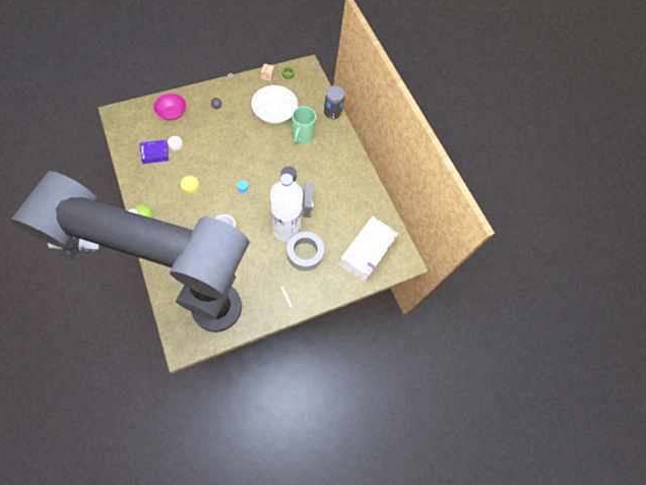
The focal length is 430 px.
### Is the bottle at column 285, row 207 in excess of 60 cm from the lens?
yes

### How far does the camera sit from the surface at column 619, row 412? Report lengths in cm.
195

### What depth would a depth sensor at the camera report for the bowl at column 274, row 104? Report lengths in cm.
158

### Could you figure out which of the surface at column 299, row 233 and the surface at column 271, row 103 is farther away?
surface at column 271, row 103

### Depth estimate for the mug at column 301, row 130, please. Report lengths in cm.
145

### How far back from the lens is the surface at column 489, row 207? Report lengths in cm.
232

